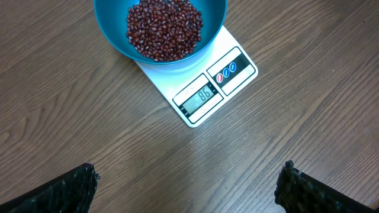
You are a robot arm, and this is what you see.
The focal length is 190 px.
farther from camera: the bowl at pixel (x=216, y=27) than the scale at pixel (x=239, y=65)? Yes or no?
no

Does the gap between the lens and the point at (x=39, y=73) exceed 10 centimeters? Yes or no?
yes

